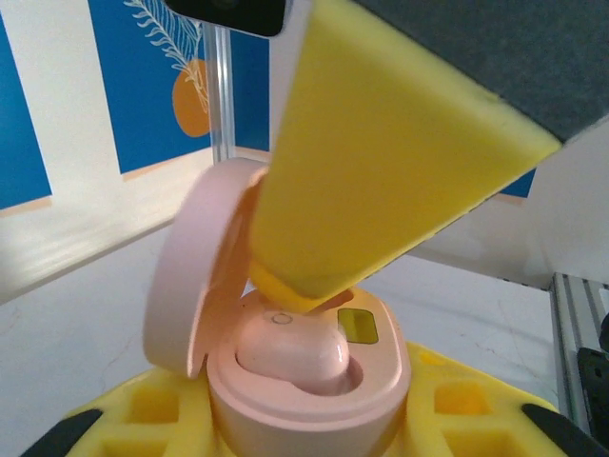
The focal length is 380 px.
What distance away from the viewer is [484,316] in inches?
21.43

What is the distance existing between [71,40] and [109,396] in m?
0.67

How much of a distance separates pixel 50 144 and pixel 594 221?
2.864ft

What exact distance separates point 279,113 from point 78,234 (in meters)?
0.46

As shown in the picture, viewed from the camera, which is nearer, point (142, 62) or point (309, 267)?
point (309, 267)

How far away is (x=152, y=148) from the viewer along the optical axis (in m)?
0.74

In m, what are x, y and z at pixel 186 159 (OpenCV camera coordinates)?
(-0.263, -0.151, 0.825)

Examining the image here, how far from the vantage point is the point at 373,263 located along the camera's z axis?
0.05 metres

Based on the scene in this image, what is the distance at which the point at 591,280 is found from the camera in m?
0.64

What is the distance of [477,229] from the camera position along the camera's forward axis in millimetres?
703

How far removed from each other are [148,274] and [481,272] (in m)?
0.61

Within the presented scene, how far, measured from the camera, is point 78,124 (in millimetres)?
595

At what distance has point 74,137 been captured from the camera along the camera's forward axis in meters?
0.60

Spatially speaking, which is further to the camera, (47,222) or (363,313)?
(47,222)

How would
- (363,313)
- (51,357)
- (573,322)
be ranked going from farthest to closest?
1. (573,322)
2. (51,357)
3. (363,313)

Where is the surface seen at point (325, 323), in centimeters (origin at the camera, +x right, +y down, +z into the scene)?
(0.4, 1.9, 7.4)

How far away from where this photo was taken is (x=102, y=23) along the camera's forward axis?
593 mm

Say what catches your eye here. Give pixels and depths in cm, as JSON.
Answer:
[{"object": "open pink charging case", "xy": [304, 395], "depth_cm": 6.0}]
